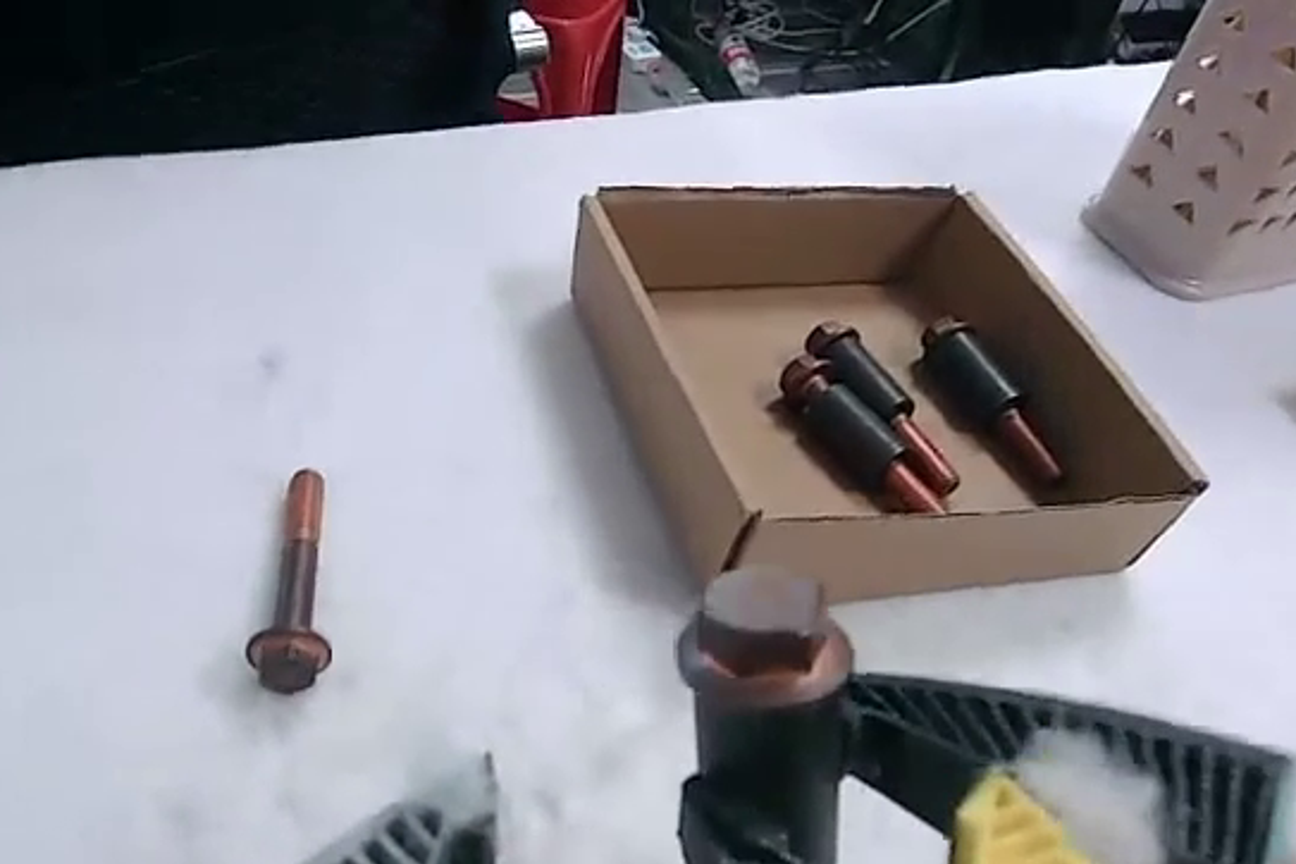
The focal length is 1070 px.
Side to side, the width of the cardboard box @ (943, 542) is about 0.166 m.
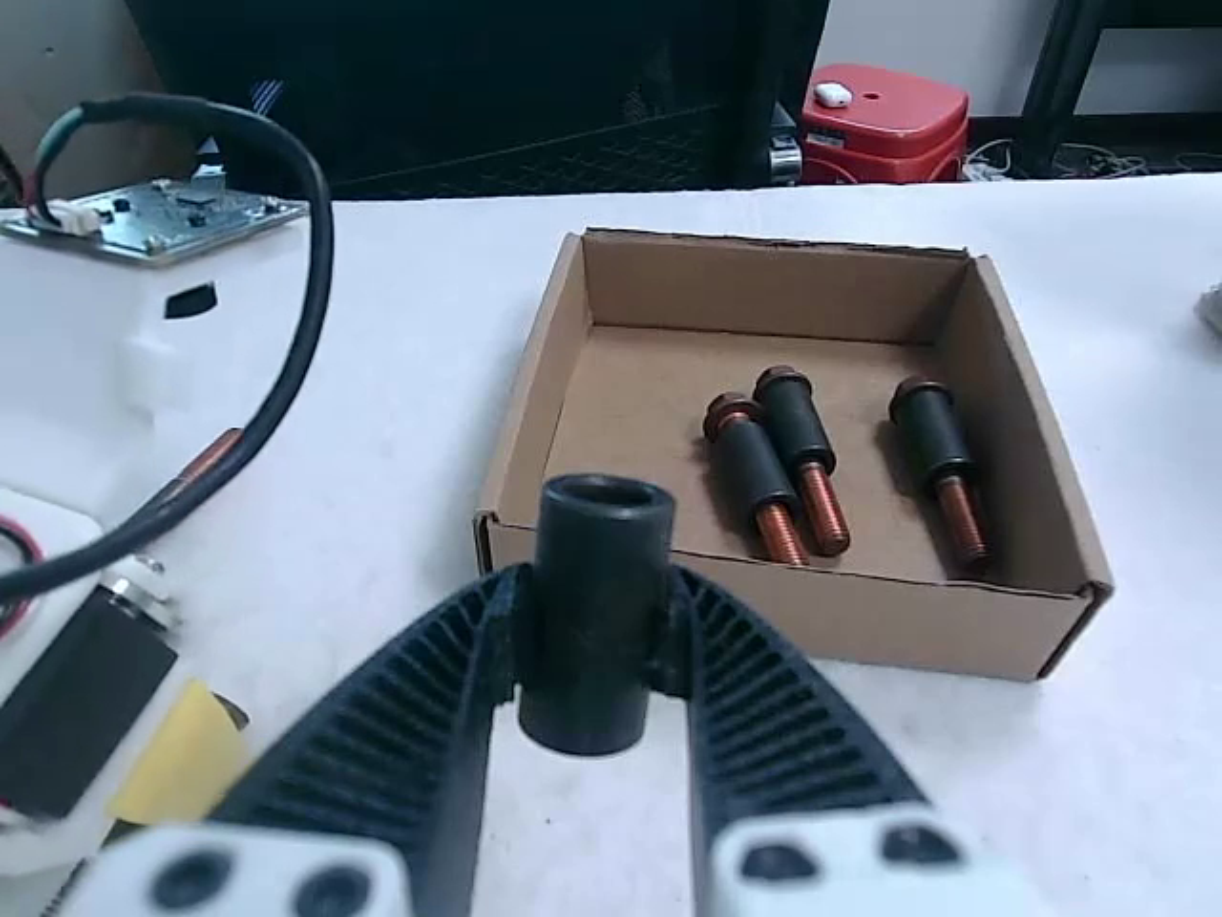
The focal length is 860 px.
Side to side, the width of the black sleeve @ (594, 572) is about 0.021 m.
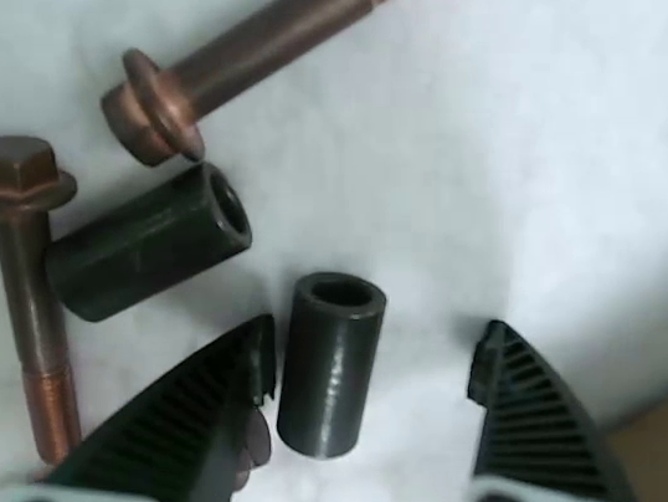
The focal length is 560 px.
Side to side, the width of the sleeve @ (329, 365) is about 0.017 m.
